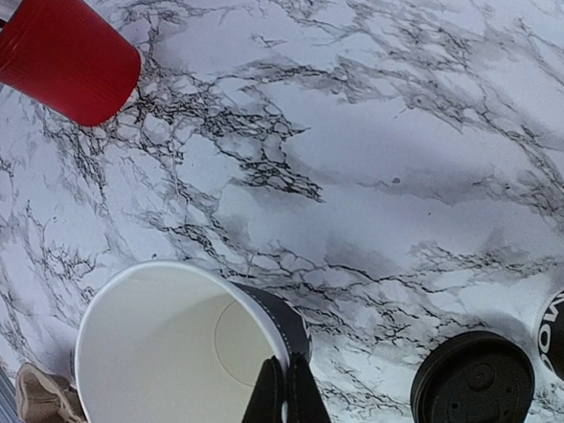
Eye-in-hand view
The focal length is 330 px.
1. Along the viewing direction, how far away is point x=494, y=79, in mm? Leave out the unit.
220
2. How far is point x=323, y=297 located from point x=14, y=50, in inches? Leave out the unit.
11.7
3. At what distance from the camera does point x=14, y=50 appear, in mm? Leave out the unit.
170
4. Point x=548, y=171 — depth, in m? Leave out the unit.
0.199
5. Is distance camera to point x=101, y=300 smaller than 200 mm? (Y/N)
Y
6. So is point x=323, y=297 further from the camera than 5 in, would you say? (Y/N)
Y
